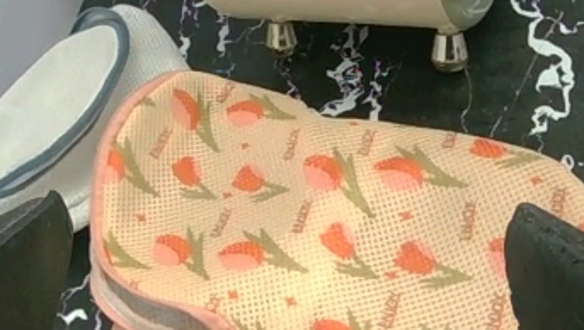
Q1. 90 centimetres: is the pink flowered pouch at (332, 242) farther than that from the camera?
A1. nope

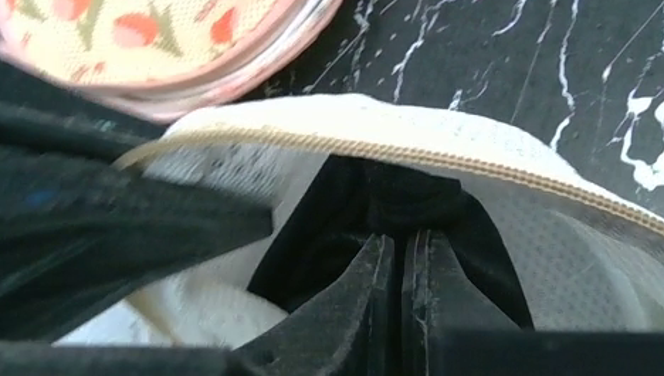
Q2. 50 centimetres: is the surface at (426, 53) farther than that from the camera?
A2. nope

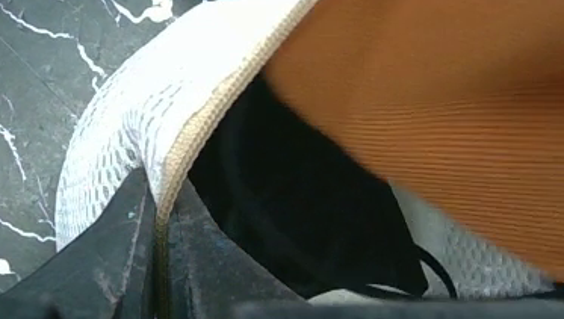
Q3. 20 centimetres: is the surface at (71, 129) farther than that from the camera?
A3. yep

